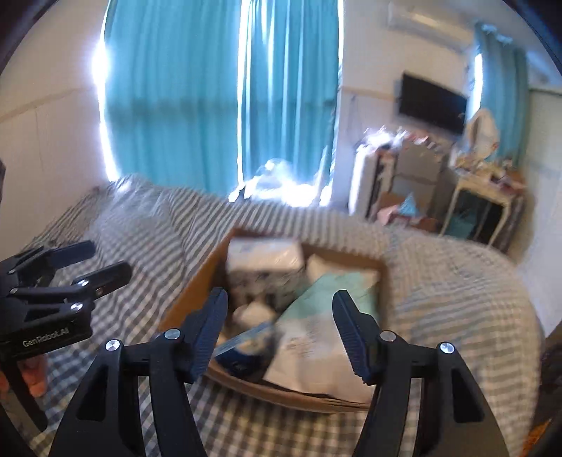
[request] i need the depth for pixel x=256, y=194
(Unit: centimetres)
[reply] 162.4 centimetres
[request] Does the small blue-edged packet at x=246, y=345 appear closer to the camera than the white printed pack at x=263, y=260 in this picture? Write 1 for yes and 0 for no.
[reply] 1
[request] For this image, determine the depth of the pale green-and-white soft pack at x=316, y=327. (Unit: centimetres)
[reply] 18.6 centimetres
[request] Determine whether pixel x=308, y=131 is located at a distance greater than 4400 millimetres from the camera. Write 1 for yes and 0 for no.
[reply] 0
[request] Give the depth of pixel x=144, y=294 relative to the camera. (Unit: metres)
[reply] 0.293 metres
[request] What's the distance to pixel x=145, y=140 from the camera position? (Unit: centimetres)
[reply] 96.9 centimetres
